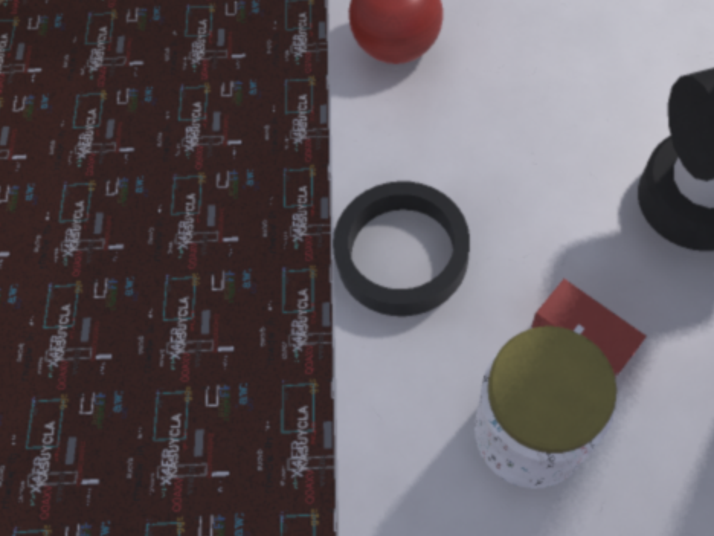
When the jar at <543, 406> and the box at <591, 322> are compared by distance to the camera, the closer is the jar.
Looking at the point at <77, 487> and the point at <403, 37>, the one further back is the point at <77, 487>.
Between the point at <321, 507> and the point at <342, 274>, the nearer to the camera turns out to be the point at <342, 274>.
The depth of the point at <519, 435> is 41.3 centimeters.
